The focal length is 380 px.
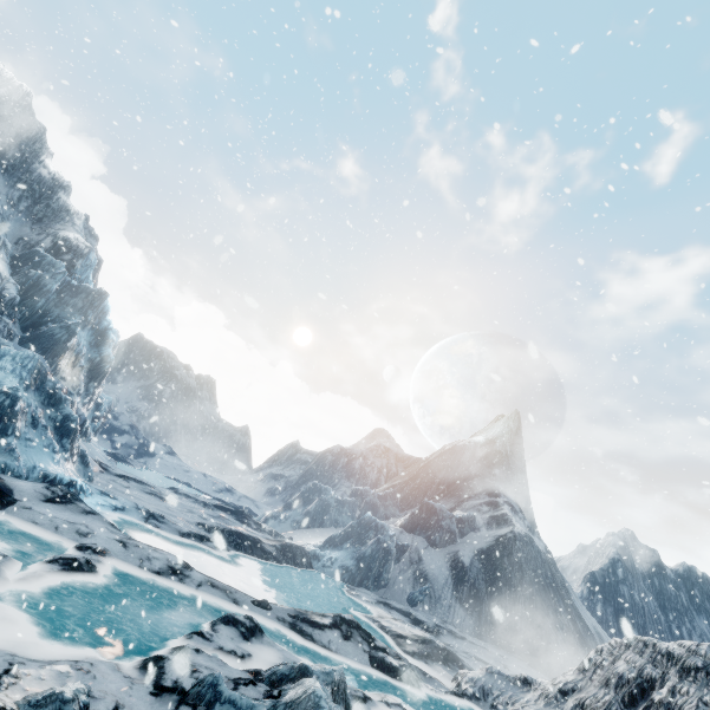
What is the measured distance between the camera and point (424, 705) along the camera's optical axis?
12738 millimetres

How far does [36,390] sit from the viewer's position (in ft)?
67.7

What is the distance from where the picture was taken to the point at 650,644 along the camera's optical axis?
1493cm

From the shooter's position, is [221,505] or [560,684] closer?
[560,684]

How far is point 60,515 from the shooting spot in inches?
519

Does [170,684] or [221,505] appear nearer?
[170,684]

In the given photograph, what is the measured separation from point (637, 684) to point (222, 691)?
15686 mm

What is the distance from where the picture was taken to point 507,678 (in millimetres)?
16062

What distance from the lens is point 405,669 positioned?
1366cm

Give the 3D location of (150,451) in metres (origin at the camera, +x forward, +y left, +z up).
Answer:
(65.11, 35.42, -16.90)

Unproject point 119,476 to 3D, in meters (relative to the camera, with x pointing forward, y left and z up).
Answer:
(28.76, 18.02, -9.37)

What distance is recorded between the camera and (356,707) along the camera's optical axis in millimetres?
9517

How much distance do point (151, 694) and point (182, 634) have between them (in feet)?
13.7

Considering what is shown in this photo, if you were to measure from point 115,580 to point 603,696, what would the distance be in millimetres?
17471

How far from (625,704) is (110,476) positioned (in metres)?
31.3

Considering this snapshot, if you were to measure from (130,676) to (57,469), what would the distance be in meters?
15.5

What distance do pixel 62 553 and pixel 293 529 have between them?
1439 inches

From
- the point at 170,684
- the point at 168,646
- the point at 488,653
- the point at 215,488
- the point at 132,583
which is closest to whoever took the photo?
the point at 170,684

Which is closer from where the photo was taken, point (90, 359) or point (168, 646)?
point (168, 646)

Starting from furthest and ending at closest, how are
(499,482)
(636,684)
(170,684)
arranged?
(499,482) > (636,684) > (170,684)

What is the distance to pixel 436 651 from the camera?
1832cm

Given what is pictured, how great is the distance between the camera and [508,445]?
6512cm

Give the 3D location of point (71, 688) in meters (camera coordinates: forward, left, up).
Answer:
(5.37, 4.06, -4.78)
